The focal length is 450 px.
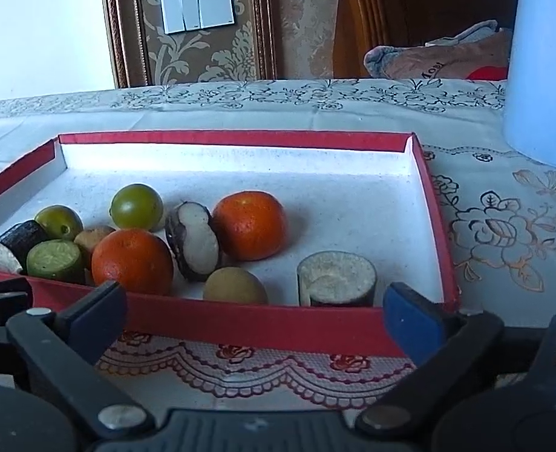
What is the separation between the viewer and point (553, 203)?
0.29 metres

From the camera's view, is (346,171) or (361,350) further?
(346,171)

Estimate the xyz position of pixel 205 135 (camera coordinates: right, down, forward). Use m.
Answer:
(-0.058, -0.072, 0.354)

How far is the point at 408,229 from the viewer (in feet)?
0.91

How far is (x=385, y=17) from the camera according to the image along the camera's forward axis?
113.9 centimetres

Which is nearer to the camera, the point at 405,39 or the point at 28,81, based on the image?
the point at 28,81

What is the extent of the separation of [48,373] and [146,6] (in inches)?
38.27

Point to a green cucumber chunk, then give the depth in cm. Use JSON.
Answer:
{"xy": [55, 259], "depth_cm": 22.2}

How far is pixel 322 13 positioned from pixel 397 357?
1.19 m

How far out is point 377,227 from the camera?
282mm

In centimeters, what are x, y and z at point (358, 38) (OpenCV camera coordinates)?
(22.5, -50.7, 114.3)

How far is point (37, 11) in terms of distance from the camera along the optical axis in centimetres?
78.1

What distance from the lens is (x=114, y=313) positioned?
0.375ft

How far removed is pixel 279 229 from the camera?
0.819 ft

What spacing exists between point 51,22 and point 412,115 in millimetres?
785

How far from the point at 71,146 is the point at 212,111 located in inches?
7.50

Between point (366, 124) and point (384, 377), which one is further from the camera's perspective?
point (366, 124)

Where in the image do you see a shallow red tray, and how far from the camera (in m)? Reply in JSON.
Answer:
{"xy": [244, 324], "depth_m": 0.190}

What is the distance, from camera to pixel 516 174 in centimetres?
33.2
